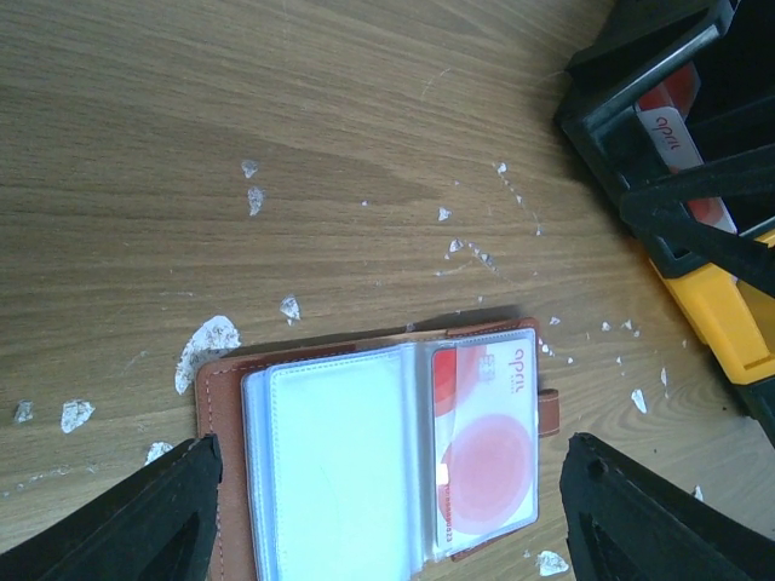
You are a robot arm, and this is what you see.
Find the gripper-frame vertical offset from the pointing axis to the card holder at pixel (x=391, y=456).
Move the gripper 0.063 m down.
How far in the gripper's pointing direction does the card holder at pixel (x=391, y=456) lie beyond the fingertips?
0.067 m ahead.
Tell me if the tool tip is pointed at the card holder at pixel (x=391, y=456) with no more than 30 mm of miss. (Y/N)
N
